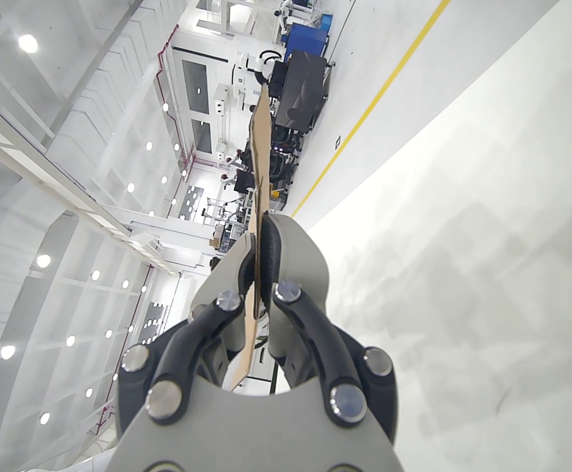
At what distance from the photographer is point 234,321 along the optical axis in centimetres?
7.9

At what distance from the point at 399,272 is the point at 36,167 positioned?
14.448 ft

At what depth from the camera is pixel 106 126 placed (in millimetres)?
4014

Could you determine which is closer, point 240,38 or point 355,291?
point 355,291

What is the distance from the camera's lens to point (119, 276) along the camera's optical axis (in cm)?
618.9

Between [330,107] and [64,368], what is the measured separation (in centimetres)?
712.4

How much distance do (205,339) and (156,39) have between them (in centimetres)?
655.2

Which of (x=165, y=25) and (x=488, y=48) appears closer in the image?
(x=488, y=48)

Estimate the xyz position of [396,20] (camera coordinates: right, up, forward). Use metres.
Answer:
(0.897, 1.741, 1.871)

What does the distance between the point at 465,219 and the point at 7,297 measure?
5666 mm

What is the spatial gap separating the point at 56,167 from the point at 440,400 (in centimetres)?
455.8

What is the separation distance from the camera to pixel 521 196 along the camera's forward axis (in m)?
0.191

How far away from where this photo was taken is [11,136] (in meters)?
2.295

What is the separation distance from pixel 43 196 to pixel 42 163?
1.112m

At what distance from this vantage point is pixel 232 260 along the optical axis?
10.4 centimetres

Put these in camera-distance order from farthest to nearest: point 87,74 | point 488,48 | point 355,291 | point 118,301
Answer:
point 118,301 > point 87,74 > point 488,48 > point 355,291

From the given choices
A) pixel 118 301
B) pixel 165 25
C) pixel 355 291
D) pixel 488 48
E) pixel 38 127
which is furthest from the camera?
pixel 118 301

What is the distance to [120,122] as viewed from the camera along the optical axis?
433.4 cm

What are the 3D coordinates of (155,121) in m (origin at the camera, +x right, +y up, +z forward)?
(-3.377, 2.955, 5.834)

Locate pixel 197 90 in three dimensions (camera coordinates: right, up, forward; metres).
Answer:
(-2.530, 4.126, 6.497)

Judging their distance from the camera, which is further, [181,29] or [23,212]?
[181,29]

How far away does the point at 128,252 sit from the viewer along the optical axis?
6.446 m

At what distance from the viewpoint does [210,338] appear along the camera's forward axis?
7.3 cm
